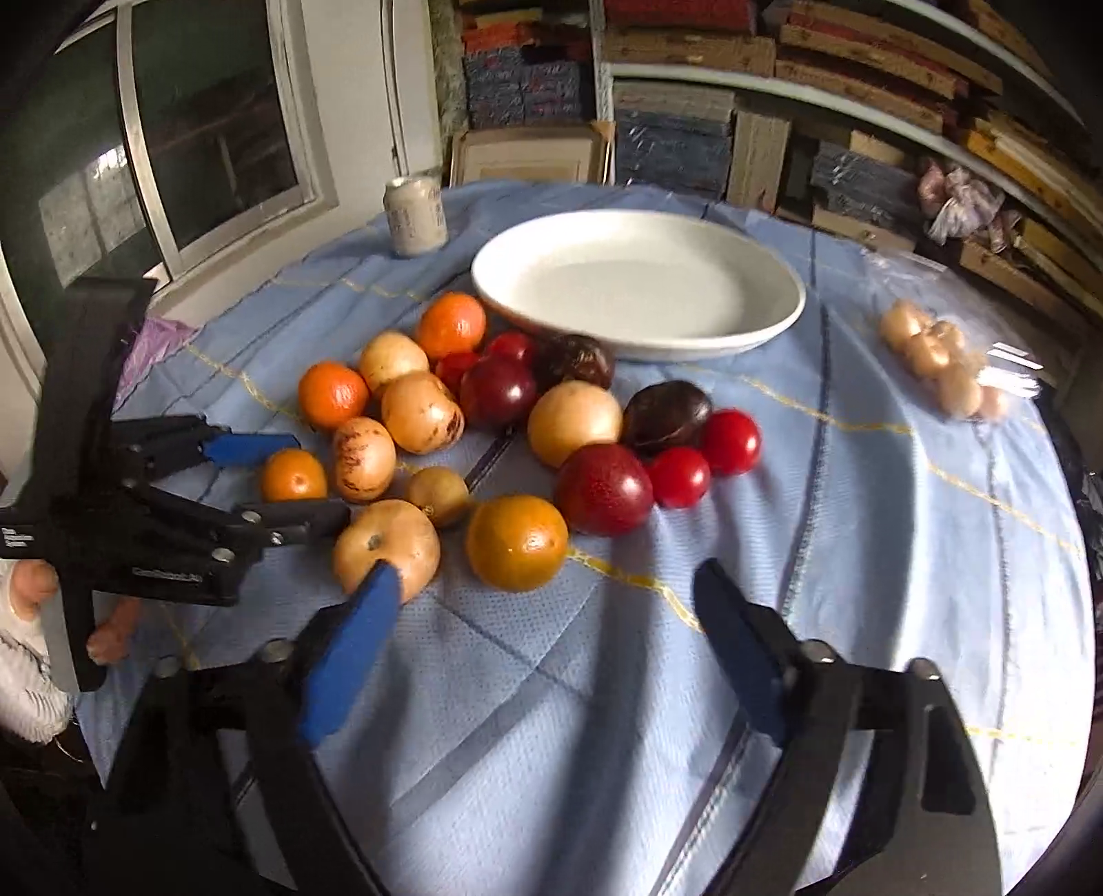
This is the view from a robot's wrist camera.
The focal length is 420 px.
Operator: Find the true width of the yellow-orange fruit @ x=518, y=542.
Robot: 3.9 cm.
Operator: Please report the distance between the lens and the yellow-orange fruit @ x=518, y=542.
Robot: 14.5 cm.
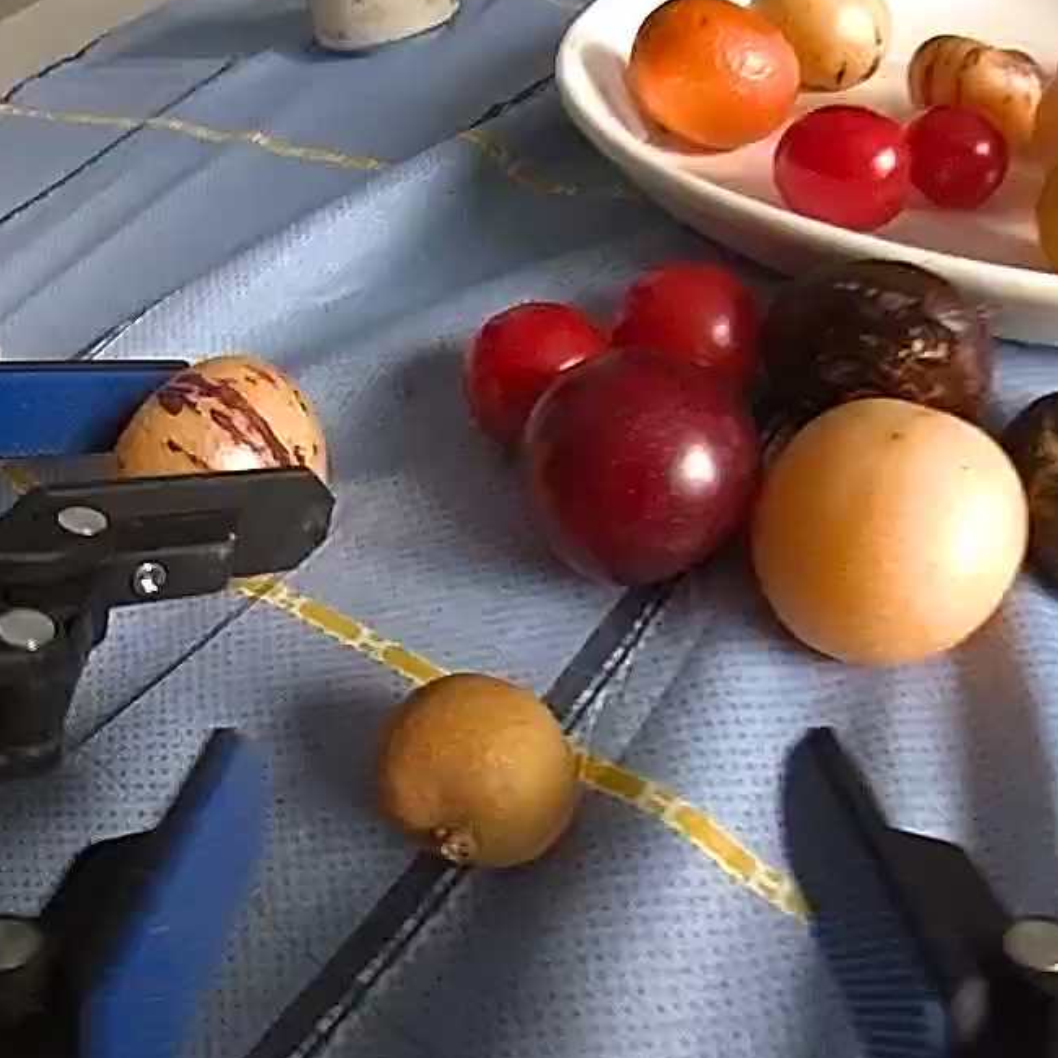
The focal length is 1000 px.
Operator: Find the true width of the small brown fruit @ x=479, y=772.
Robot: 3.0 cm.
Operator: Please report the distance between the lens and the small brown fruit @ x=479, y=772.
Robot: 13.2 cm.
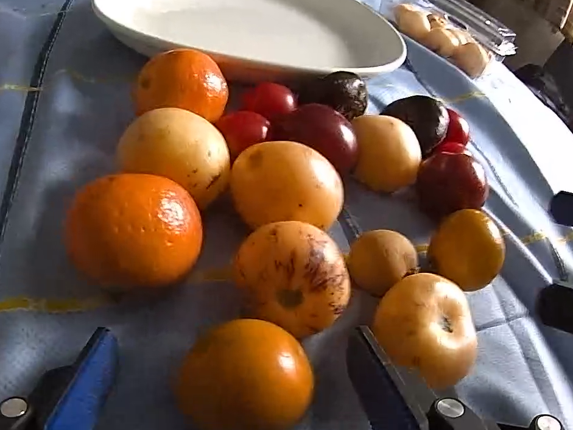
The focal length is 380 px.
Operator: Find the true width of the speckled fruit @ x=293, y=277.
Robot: 3.4 cm.
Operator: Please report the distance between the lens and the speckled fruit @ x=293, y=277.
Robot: 11.5 cm.
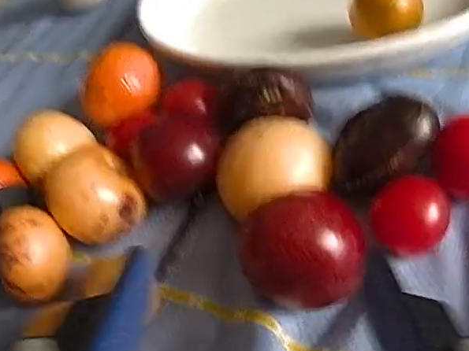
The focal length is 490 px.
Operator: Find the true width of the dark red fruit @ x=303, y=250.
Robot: 3.9 cm.
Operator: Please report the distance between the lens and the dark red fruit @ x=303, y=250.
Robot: 14.1 cm.
